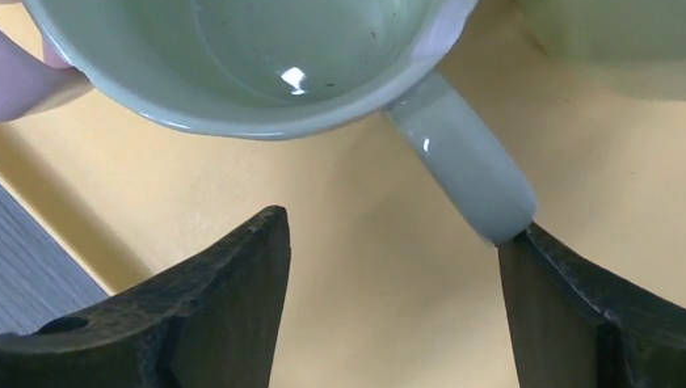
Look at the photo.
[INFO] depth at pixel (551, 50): 7in.
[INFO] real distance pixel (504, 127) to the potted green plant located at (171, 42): Potted green plant not found.
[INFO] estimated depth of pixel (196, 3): 7in.
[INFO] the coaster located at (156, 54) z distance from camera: Not in this picture.
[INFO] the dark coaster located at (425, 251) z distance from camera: No dark coaster visible.
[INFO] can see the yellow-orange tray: Yes.
